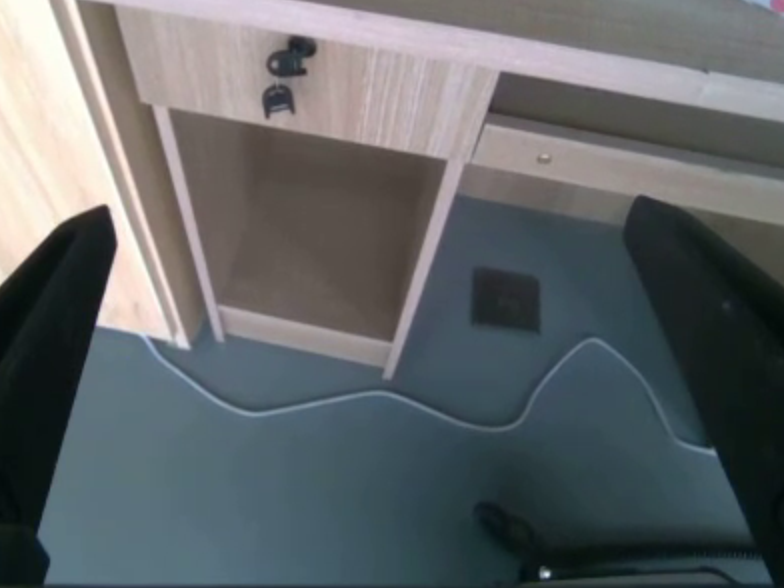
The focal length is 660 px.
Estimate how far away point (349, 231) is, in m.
1.075
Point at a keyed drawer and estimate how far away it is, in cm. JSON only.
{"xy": [383, 99], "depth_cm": 53.1}
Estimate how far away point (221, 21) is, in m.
0.478
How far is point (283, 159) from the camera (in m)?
1.136
